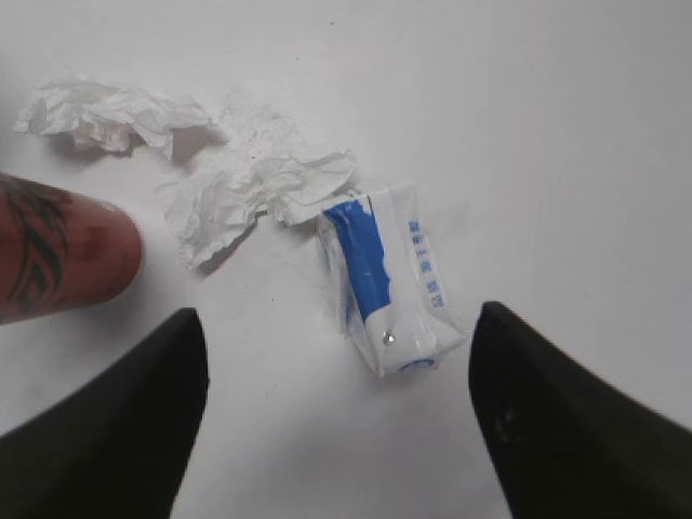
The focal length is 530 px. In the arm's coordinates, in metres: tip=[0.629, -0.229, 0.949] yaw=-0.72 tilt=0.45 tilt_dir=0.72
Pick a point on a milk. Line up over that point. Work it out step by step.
Milk: pixel (384, 281)
Spot straight below the gripper: (318, 293)
Offset right in the picture ≈ 0.020 m
Offset up in the picture ≈ 0.012 m
Picture right, in the arm's axes = (cos(yaw), sin(yaw)) = (cos(-0.72), sin(-0.72)) = (0.752, -0.659)
Picture up, in the arm's axes = (-sin(yaw), cos(yaw)) = (0.659, 0.752)
Move = offset right × picture right + offset up × picture up = 0.020 × (0.752, -0.659) + 0.012 × (0.659, 0.752) = (0.023, -0.004) m
Target = tip + move = (0.629, -0.229) + (0.023, -0.004) = (0.652, -0.233) m
Length of the move = √(0.023² + (-0.004)²) = 0.023 m
Lined up already (within 0.02 m)? 0.023 ≥ 0.02, so no
